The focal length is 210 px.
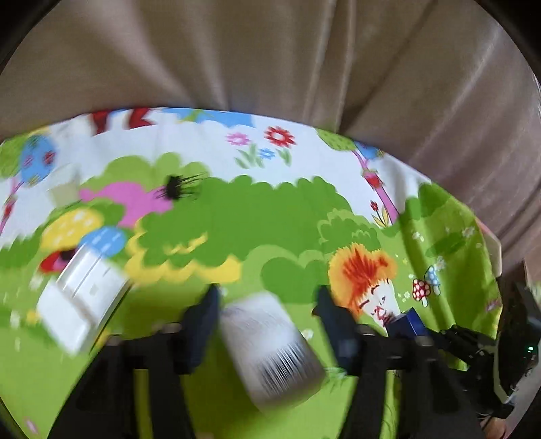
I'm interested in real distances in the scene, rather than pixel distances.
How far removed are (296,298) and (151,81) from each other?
295 mm

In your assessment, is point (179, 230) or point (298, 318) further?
point (179, 230)

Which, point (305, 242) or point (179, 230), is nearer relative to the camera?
point (179, 230)

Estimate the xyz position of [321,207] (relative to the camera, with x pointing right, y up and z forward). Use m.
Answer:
(0.067, 0.031, 0.250)

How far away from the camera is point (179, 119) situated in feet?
0.752

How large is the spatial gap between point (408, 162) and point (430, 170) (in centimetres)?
6.0

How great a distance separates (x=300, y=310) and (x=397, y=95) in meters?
0.330

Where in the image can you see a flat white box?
(81,301)

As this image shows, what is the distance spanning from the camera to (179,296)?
15.0cm

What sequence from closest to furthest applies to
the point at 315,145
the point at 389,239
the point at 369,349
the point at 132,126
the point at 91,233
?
the point at 369,349 → the point at 91,233 → the point at 132,126 → the point at 389,239 → the point at 315,145

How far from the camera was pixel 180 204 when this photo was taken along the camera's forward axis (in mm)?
207

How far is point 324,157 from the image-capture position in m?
0.291

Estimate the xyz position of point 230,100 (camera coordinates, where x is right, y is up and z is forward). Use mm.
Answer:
(-50, 184, 243)

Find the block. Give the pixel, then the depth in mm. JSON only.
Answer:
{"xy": [406, 323], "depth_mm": 155}

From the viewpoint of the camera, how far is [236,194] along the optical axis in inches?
9.11

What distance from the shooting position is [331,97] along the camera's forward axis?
0.251 m

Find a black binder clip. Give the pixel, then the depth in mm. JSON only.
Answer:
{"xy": [178, 189], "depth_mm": 213}

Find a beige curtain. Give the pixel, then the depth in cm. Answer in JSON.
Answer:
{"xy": [271, 61], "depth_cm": 19.0}

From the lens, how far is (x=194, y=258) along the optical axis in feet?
0.573

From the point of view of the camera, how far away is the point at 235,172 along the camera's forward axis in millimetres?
246

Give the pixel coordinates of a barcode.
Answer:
(282, 364)

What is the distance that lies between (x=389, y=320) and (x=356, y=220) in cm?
13.6
